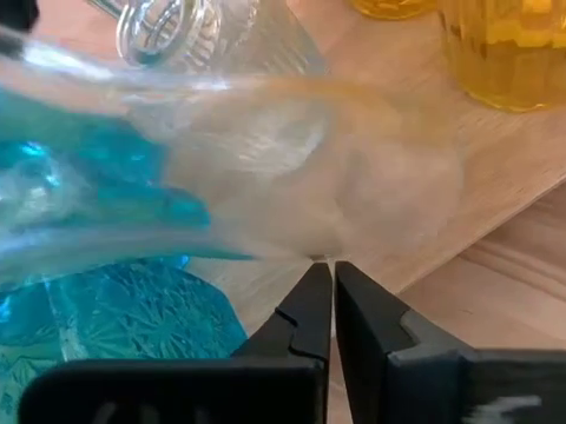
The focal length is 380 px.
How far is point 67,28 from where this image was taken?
0.38 metres

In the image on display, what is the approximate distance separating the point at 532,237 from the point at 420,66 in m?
0.09

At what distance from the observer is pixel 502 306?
0.559 ft

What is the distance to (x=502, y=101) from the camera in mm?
137

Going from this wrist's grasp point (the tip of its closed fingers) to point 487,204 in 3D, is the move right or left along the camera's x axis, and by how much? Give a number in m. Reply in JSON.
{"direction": "right", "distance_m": 0.062}

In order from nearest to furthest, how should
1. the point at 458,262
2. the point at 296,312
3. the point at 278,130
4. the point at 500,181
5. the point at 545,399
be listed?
the point at 545,399 → the point at 296,312 → the point at 500,181 → the point at 278,130 → the point at 458,262

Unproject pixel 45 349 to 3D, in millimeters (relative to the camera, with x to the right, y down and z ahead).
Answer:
(-65, 37, 105)

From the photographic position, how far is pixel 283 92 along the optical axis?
0.16 meters

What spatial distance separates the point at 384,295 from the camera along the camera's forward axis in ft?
0.27

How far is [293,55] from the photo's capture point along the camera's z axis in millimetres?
177

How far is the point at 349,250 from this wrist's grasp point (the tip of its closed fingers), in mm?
53

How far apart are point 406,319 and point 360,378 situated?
0.02 metres

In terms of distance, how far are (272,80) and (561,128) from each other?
0.11 m

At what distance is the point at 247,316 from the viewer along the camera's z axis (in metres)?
0.18

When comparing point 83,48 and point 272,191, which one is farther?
point 83,48

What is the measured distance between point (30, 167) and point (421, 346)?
0.469 feet

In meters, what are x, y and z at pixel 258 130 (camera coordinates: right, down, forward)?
(-0.010, -0.034, 0.161)

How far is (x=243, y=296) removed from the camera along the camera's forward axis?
0.597 ft

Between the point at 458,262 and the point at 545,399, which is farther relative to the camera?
the point at 458,262

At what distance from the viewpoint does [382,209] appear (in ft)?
0.50

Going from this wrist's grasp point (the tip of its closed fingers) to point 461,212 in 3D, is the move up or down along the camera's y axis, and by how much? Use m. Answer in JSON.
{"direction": "up", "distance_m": 0.018}

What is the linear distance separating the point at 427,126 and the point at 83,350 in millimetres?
144

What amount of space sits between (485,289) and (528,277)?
0.02 metres

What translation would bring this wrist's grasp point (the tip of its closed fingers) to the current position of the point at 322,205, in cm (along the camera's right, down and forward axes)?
(0.3, -2.1, 5.0)

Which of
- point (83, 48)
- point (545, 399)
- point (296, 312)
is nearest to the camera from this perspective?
point (545, 399)

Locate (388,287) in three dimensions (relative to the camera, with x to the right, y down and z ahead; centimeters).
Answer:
(4.2, 3.0, 15.2)

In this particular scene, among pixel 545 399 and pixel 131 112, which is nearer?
pixel 545 399
